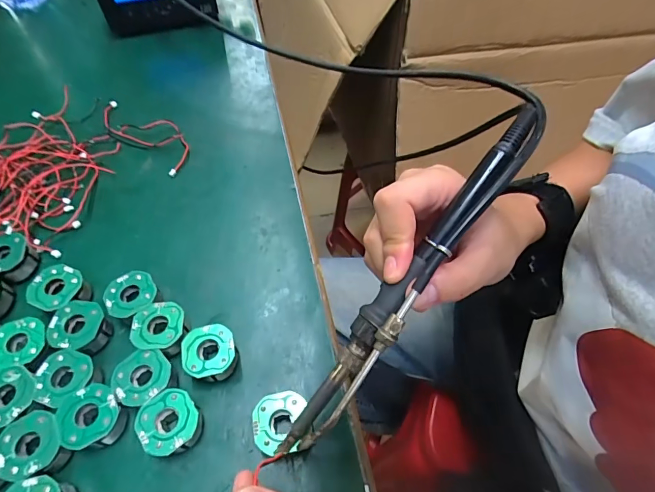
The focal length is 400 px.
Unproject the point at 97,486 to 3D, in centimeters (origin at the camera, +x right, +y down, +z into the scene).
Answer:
(-12.3, 12.9, 21.4)

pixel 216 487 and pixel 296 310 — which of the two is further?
pixel 296 310

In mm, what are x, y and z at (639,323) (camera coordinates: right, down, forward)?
(155, 38, 199)

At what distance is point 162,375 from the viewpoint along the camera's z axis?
0.226 m

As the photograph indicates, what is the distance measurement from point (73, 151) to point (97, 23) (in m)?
0.231

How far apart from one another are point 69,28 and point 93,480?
507 millimetres

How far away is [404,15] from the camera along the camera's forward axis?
0.425 metres

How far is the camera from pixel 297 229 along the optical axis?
0.303m

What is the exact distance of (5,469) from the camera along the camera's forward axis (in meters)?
0.200

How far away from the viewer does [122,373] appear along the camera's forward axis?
0.226m

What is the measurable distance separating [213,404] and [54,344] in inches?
3.94

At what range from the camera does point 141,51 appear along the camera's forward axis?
431mm

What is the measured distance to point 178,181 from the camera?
33.2 cm

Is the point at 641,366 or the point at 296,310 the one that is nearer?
the point at 641,366

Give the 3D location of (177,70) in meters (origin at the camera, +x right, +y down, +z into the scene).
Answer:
(-0.156, -0.182, 0.413)

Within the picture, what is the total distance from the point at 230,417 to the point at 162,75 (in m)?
0.352

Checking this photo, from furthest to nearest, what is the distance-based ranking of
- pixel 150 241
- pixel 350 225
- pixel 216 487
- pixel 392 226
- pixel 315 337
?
pixel 350 225, pixel 150 241, pixel 315 337, pixel 216 487, pixel 392 226

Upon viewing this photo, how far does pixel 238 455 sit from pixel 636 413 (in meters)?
0.211

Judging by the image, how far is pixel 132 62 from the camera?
427mm

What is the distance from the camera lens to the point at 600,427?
229 millimetres

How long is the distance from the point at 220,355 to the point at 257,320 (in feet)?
0.131

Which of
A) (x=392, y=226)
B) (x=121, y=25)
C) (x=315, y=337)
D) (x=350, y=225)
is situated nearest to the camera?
(x=392, y=226)
